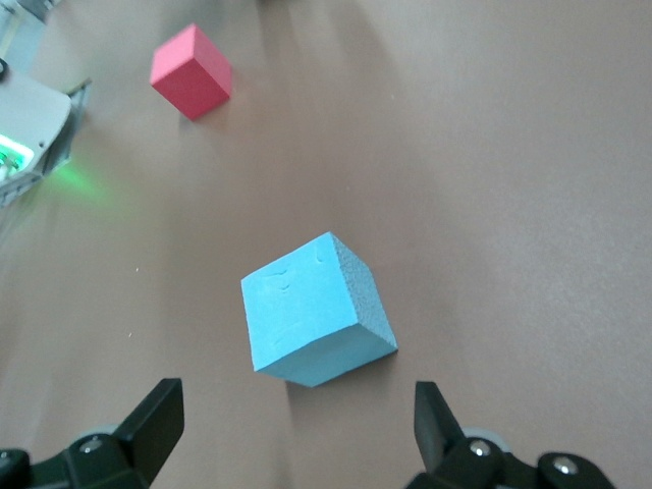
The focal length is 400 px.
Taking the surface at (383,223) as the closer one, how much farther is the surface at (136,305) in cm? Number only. 8.9
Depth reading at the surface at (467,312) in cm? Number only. 22.5
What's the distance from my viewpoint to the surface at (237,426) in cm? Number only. 26.3
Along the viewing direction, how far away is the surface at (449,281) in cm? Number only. 23.7
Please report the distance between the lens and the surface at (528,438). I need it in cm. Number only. 18.7
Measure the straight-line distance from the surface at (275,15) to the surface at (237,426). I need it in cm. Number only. 44.3
